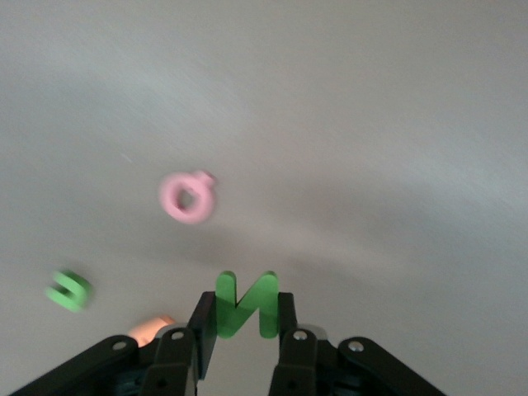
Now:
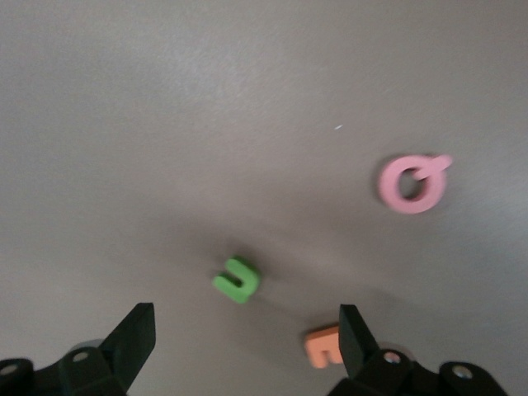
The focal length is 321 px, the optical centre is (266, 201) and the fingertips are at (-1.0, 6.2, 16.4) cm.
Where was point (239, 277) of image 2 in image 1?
[66, 287]
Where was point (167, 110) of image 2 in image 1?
out of view
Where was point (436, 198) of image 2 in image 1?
[207, 210]
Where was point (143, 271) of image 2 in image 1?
out of view
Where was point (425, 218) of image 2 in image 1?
[200, 226]
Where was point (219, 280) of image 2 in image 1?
[51, 291]
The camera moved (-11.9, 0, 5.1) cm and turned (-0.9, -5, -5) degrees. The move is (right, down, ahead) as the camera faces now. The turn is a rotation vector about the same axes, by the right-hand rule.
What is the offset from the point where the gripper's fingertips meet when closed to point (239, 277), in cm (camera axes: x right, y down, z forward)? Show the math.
In image 1: (66, 287)
Lens distortion: small
With the camera's turn undone = (66, 287) rotated by (0.9, 5, 5) degrees = (98, 262)
Disparity in x = 98 - 239 = -141 px
Pixels from centre = 98 - 266 = -168 px
Depth = (focal length * move right - pixels from centre * move ahead) / disparity = (321 * (-11.9) - (-168) * 5.1) / (-141) = (-3819.9 - (-856.8)) / (-141) = -2963.1 / (-141) = 21.0 cm
Right of the camera = (x - centre x) * depth / focal length = (239 - 266) * 21.0 / 321 = -1.8 cm
Down from the camera = (y - centre y) * depth / focal length = (277 - 201) * 21.0 / 321 = 5.0 cm
From the fingertips = (right, down, depth) - fingertips = (-1.8, 5.0, 21.0) - (-1.0, 6.2, 16.4) = (-0.8, -1.2, 4.6) cm
Is that point where the fingertips would close? no
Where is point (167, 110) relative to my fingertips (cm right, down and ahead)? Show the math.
In image 1: out of view, so can't triangulate
Depth ≈ 19.5 cm
Right of the camera = (x - centre x) * depth / focal length = (167 - 266) * 19.5 / 321 = -6.0 cm
Down from the camera = (y - centre y) * depth / focal length = (110 - 201) * 19.5 / 321 = -5.5 cm
From the fingertips = (right, down, depth) - fingertips = (-6.0, -5.5, 19.5) - (-1.0, 6.2, 16.4) = (-5.0, -11.7, 3.1) cm
Is that point where the fingertips would close? no
